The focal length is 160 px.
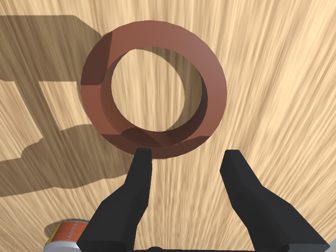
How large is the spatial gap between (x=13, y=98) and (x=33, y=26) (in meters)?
0.067

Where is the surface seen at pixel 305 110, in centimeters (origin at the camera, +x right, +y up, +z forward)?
(12.0, 1.4, 13.9)

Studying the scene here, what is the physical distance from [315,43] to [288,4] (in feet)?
0.114

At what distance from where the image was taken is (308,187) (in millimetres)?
192

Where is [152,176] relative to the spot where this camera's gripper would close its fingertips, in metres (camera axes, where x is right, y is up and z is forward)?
(-0.031, -0.036, 0.077)

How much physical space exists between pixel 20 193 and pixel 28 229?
101mm

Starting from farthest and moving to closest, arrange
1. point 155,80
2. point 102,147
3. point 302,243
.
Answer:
1. point 102,147
2. point 155,80
3. point 302,243

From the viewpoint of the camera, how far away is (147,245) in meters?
0.280

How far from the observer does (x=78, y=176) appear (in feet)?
0.621

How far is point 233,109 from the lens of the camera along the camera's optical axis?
0.460ft

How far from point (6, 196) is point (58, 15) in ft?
0.809

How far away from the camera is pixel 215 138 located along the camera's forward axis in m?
0.157

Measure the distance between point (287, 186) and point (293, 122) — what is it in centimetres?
9.4

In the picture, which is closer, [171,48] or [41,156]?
[171,48]

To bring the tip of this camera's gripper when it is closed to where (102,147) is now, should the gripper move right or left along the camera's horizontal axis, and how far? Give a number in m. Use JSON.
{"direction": "left", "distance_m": 0.081}

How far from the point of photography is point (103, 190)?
0.666 ft

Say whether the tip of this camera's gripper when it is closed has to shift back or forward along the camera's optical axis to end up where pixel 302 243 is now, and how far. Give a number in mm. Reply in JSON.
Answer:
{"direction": "back", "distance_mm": 53}

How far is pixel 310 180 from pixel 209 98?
0.177 meters

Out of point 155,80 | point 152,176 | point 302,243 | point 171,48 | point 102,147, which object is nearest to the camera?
point 302,243

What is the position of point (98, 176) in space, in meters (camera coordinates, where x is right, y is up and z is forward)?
(-0.083, -0.059, 0.189)

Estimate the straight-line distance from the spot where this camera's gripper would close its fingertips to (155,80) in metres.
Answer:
0.068

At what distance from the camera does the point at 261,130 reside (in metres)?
0.151

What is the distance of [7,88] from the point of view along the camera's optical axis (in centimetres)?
13.4

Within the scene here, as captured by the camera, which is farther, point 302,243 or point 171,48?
point 171,48

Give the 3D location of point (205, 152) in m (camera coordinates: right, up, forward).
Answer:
(0.039, -0.028, 0.166)

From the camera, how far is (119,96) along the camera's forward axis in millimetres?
136
